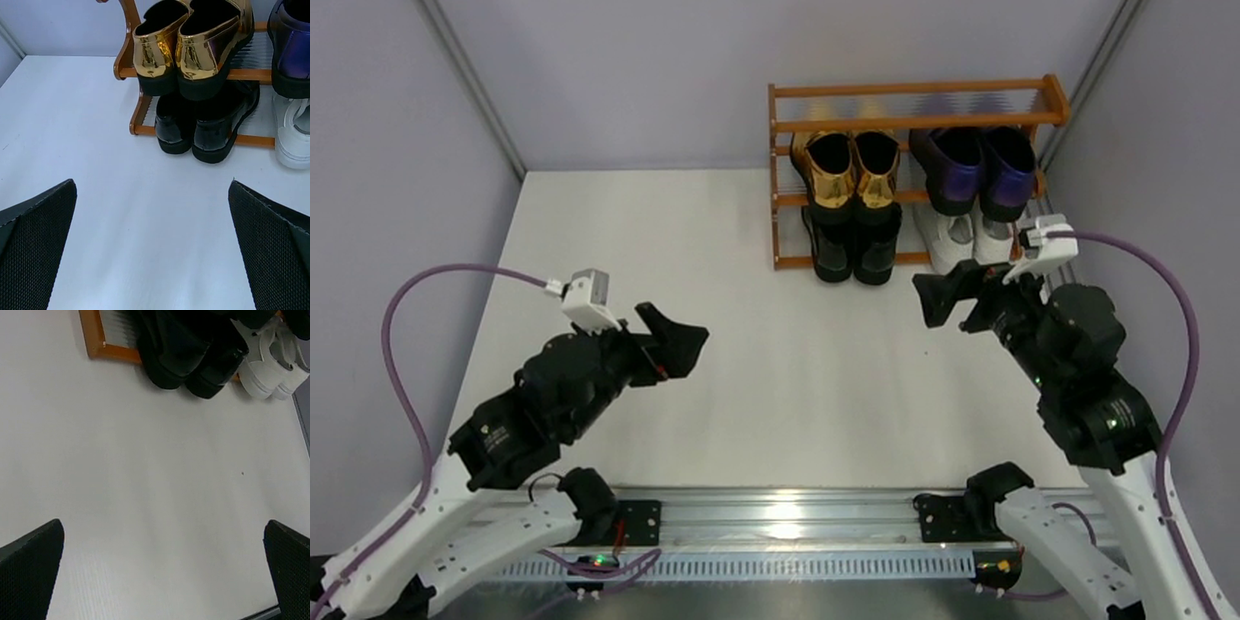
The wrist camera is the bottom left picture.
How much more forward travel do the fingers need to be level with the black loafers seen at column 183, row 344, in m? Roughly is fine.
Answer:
0.37 m.
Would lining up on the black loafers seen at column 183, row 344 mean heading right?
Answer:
Yep.
